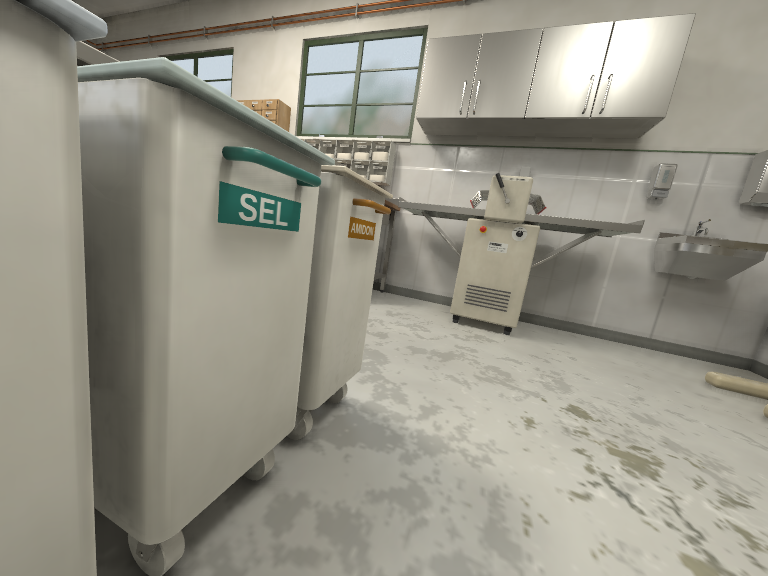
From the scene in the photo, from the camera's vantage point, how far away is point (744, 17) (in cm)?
190.9

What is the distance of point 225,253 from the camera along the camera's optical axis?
372 mm

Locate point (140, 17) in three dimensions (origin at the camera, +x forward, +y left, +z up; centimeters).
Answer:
(387.6, 335.0, 372.1)

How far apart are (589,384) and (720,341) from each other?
167.9 centimetres

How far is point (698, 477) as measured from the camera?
849 millimetres

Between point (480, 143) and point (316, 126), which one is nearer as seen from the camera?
point (480, 143)

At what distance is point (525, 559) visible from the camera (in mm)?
545

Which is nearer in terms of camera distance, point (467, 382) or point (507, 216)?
point (467, 382)

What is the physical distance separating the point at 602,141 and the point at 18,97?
10.011 feet

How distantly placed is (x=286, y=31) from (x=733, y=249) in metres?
4.41

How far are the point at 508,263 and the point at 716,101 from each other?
1879mm

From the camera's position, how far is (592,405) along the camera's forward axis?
3.938ft

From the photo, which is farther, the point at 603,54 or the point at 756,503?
the point at 603,54

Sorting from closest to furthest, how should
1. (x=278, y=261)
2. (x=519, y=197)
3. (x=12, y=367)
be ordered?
(x=12, y=367) → (x=278, y=261) → (x=519, y=197)

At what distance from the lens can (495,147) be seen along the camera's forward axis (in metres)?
2.52

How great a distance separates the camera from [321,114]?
3145 millimetres

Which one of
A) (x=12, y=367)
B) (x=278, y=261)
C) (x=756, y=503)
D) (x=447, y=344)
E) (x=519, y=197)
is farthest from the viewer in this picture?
(x=519, y=197)

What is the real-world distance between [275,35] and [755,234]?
4.73m

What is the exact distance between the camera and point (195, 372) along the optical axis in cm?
36.5

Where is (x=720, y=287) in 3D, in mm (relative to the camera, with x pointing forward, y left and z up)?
(2098, -2507, 4)

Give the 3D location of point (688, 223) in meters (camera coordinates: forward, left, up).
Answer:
(2.121, -2.293, 0.486)

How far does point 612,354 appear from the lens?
198.7cm

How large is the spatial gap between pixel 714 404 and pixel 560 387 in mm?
814
